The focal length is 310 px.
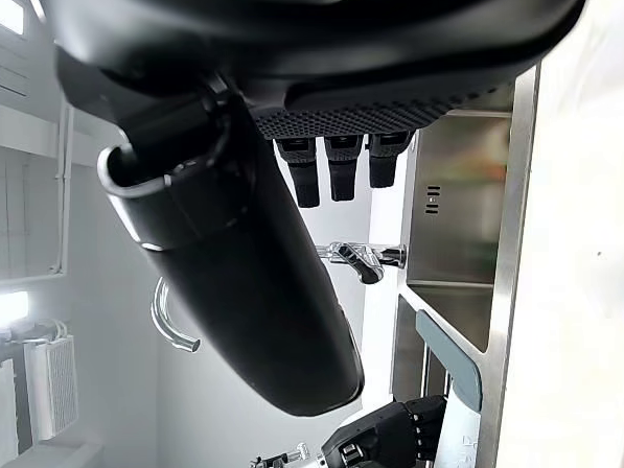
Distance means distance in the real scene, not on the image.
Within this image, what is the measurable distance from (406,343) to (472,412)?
28.5 cm

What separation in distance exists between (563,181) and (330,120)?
15.1 cm

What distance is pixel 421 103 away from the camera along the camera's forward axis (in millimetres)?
62

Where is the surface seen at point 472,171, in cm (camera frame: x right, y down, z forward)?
(24.6, -9.5, 48.6)

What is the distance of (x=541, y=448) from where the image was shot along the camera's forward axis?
16.2 centimetres

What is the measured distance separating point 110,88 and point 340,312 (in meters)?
0.065

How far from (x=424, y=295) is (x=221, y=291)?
16.88 inches

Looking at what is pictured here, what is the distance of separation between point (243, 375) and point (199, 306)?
0.081ft

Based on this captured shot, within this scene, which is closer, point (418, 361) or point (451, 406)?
point (451, 406)

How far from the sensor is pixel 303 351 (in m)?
0.073

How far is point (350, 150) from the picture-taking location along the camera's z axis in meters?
0.140

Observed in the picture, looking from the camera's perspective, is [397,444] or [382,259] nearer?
[397,444]

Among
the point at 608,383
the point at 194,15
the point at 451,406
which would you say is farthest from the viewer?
the point at 451,406

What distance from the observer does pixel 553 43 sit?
5.0 centimetres

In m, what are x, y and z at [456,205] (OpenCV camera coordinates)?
(0.224, -0.045, 0.491)

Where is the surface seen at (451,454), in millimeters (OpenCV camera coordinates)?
(131, 209, 290)

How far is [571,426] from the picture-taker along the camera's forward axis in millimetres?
143

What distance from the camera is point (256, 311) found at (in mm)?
64

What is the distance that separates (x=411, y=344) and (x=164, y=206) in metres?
0.568

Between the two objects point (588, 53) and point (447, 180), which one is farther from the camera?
point (447, 180)

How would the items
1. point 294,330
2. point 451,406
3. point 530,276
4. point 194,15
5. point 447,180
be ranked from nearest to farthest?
point 194,15 < point 294,330 < point 530,276 < point 451,406 < point 447,180

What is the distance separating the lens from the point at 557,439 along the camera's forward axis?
0.150 metres

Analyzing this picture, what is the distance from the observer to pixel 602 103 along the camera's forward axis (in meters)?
0.140
